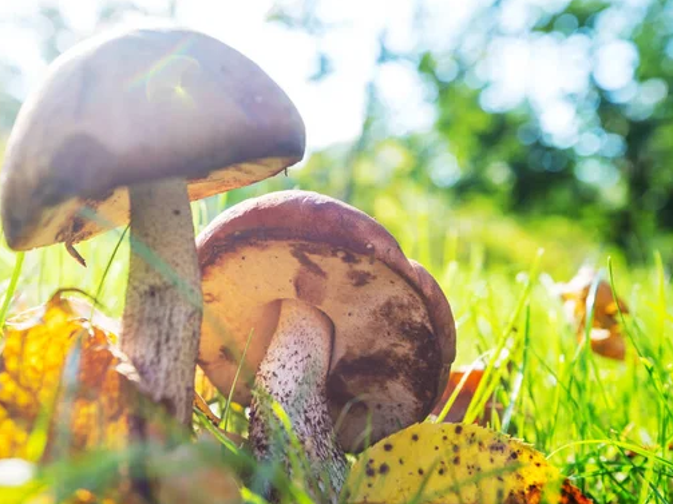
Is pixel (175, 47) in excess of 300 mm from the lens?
No.
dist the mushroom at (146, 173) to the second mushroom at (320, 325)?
109 mm.
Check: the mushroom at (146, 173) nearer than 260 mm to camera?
Yes.
